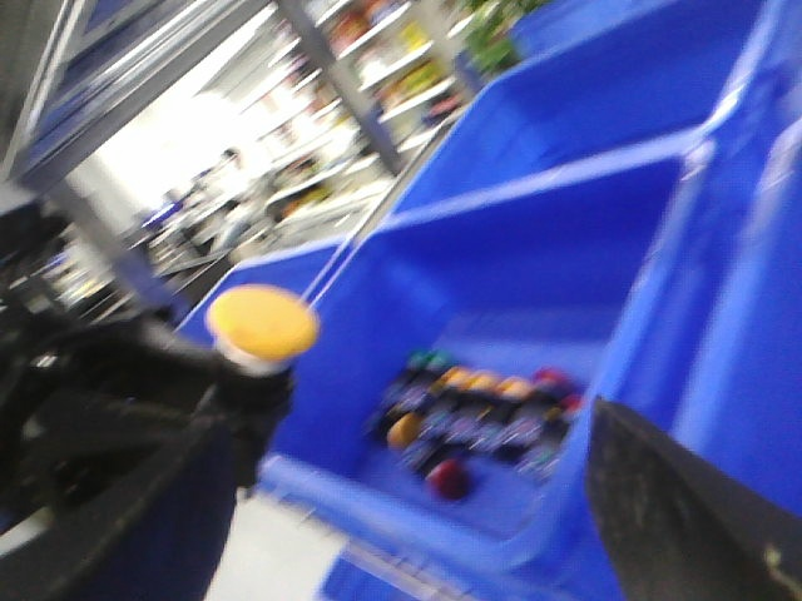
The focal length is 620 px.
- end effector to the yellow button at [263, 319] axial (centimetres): 9.9
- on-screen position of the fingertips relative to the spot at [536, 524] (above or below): above
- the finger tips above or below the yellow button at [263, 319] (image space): below
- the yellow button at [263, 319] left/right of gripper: left
